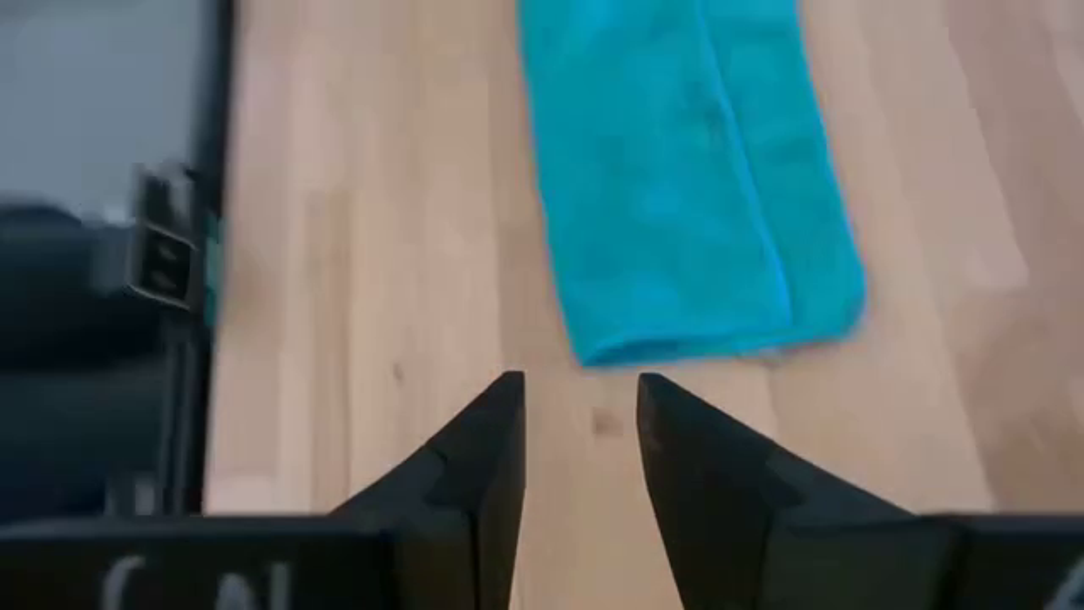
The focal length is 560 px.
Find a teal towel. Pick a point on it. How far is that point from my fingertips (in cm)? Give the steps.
Where the fingertips would meet: pixel (597, 400), depth ≈ 10.9 cm
Teal towel: pixel (708, 270), depth ≈ 30.6 cm
Ahead = object depth - fingertip depth = 30.6 - 10.9 = 19.7 cm
Right of the fingertips ≈ 8.1 cm
Down from the fingertips ≈ -3.8 cm
Straight-line distance = sqrt(ahead^2 + right^2 + down^2) = sqrt(19.7^2 + 8.1^2 + (-3.8)^2) = 21.6 cm
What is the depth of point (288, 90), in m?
0.39
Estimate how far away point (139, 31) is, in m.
0.42
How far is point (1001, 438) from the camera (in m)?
0.27
